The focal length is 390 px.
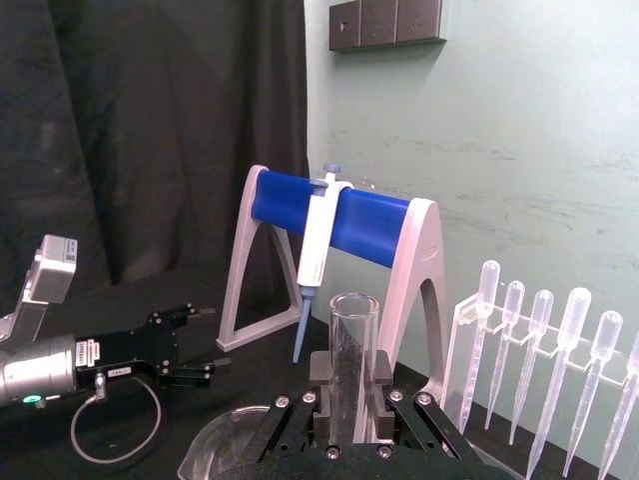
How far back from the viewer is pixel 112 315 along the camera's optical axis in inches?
27.51

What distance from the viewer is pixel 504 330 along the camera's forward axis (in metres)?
0.341

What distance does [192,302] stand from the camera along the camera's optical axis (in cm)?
75.3

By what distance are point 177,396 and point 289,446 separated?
45.2 cm

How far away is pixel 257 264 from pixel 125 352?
2.130 ft

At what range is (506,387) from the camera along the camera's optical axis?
792 mm

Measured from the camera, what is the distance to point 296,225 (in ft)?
1.645

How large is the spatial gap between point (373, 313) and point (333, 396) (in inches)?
1.35

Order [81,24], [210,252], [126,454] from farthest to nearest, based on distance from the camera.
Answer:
[210,252] > [81,24] > [126,454]

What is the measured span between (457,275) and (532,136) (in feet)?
0.994

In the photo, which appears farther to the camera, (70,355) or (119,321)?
(119,321)

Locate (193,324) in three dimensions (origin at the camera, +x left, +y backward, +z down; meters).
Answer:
(0.215, -0.670, 0.143)

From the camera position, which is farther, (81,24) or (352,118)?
(352,118)

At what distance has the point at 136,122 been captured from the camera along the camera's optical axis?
0.758m

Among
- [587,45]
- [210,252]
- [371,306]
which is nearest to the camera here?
[371,306]

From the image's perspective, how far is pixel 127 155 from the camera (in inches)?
30.12

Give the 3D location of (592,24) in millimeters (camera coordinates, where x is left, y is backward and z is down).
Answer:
(-395, -563, -312)

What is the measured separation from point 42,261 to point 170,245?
593 millimetres

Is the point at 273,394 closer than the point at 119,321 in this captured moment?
Yes

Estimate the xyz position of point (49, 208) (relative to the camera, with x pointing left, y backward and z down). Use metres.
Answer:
(0.479, -0.693, -0.057)

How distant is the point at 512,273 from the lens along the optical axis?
732 mm

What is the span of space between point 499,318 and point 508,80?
483 mm

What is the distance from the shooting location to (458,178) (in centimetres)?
75.8
